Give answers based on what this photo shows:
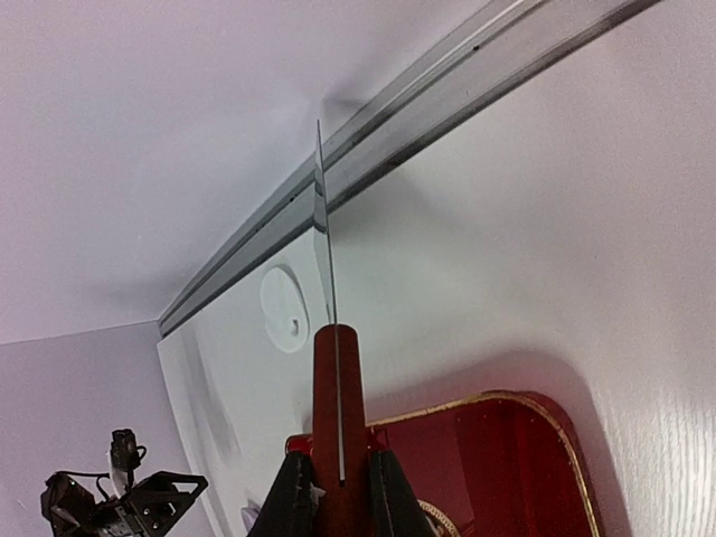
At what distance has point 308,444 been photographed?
10.93 inches

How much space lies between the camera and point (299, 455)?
0.293 feet

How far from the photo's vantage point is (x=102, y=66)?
0.429ft

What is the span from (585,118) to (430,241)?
0.090 m

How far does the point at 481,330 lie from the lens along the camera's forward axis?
0.527ft

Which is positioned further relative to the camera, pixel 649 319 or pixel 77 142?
pixel 77 142

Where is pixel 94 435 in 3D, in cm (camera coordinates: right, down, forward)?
(-60.0, 39.0, 71.0)

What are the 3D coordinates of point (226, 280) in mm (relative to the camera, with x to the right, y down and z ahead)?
(-138, 12, 416)

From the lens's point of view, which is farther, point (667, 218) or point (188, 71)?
point (188, 71)

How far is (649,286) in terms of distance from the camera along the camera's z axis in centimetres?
10.3

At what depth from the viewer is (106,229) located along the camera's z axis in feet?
0.990

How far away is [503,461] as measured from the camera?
0.503 ft

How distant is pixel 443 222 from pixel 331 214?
0.086m

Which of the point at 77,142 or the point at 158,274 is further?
the point at 158,274

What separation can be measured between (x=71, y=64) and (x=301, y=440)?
286 millimetres

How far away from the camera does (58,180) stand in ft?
0.656

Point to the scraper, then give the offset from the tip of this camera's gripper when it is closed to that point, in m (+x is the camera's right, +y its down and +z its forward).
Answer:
(336, 392), offset (-0.006, -0.018, 0.007)

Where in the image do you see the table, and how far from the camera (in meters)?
(503,246), 0.148 meters

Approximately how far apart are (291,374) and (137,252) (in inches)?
9.04
